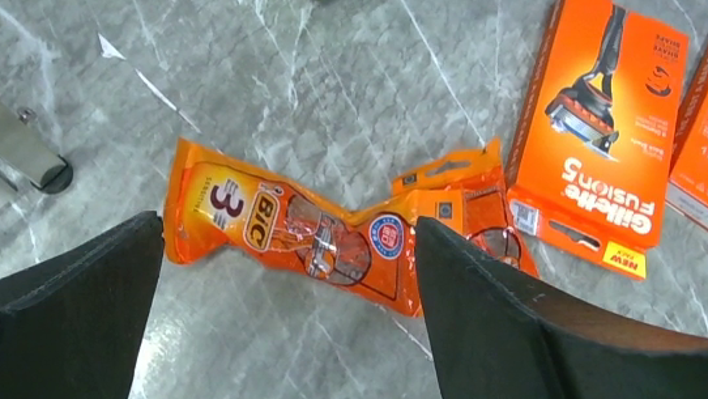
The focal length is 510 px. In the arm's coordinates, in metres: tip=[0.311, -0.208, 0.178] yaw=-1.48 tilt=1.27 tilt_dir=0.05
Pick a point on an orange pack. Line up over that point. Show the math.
Orange pack: at (592, 145)
Spot straight below the gripper: (265, 299)
Gap right in the picture: about 0.213 m
Gap up in the picture: about 0.102 m
Picture right, in the arm's axes = (cos(yaw), sin(yaw)) = (cos(-1.48), sin(-1.48)) = (0.091, -0.996)
Picture up, in the arm's axes = (-sin(yaw), cos(yaw)) = (0.996, 0.091)
Move = gap right * picture right + gap up * picture up = 0.213 * (0.091, -0.996) + 0.102 * (0.996, 0.091) = (0.121, -0.203) m
Goal = tip + move = (0.311, -0.208) + (0.121, -0.203) = (0.432, -0.411) m
Length of the move = sqrt(0.121^2 + (-0.203)^2) = 0.236 m
Lined up to begin with (within 0.02 m)? 0.236 >= 0.02, so no
